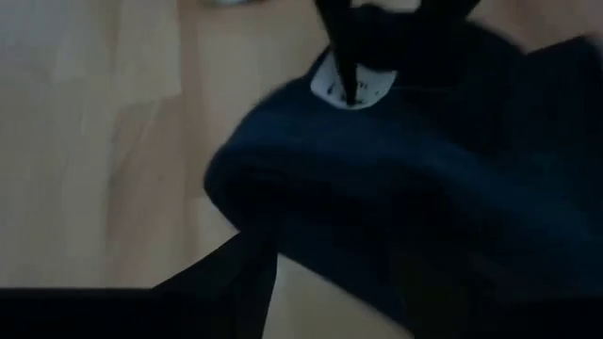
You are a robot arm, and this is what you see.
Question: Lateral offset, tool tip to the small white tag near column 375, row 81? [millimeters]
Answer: 33 millimeters right

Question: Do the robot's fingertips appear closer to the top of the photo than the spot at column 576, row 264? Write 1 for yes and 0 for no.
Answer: 1

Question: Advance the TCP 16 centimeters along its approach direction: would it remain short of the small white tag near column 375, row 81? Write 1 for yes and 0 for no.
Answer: 0

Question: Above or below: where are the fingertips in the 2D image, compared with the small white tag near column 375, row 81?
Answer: below

